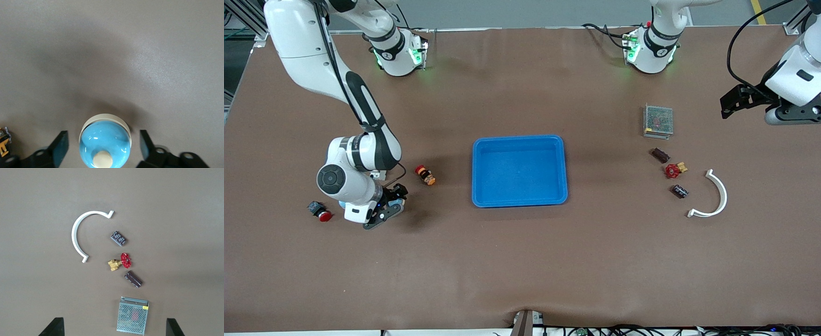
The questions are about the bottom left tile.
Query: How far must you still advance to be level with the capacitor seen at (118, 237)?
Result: 40.7 centimeters
